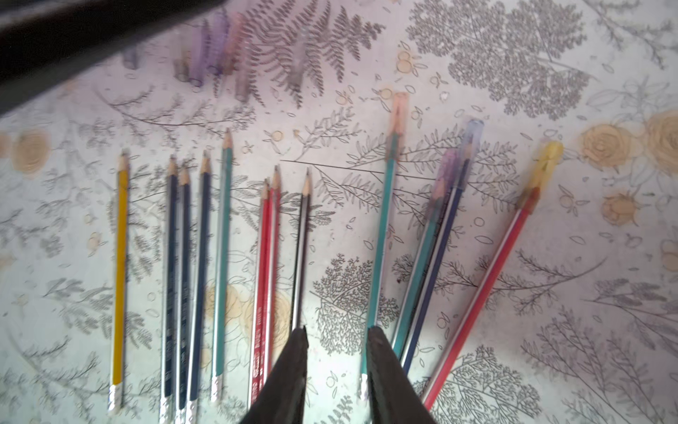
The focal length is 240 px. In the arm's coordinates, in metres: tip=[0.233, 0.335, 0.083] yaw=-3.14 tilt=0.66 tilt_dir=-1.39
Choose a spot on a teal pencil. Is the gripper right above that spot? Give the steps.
Teal pencil: pixel (227, 149)
Going straight down, the gripper lands at: (349, 307)
Gap right in the image ~ -0.094 m
Gap up in the image ~ 0.107 m
Image right, in the arm's axes = (cos(yaw), sin(yaw)) = (cos(-3.14), sin(-3.14)) = (-1.000, -0.002)
Image up, in the arm's axes = (-sin(yaw), cos(yaw)) = (0.002, -1.000)
Move = gap right * image right + gap up * image up = -0.094 * (-1.000, -0.002) + 0.107 * (0.002, -1.000) = (0.094, -0.107) m
Target = tip + move = (0.233, 0.335) + (0.094, -0.107) = (0.327, 0.228) m
Length of the move = sqrt(0.094**2 + (-0.107)**2) = 0.142 m
Lined up (within 0.02 m)? 0.142 >= 0.02, so no
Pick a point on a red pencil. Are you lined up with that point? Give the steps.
Red pencil: pixel (552, 152)
Going straight down, the gripper lands at: (349, 307)
Gap right in the image ~ 0.134 m
Gap up in the image ~ 0.097 m
Image right, in the arm's axes = (cos(yaw), sin(yaw)) = (cos(-3.14), sin(-3.14)) = (-1.000, -0.002)
Image up, in the arm's axes = (-sin(yaw), cos(yaw)) = (0.002, -1.000)
Move = gap right * image right + gap up * image up = 0.134 * (-1.000, -0.002) + 0.097 * (0.002, -1.000) = (-0.134, -0.097) m
Target = tip + move = (0.233, 0.335) + (-0.134, -0.097) = (0.099, 0.238) m
Length of the move = sqrt((-0.134)**2 + (-0.097)**2) = 0.165 m
Lined up (within 0.02 m)? 0.165 >= 0.02, so no
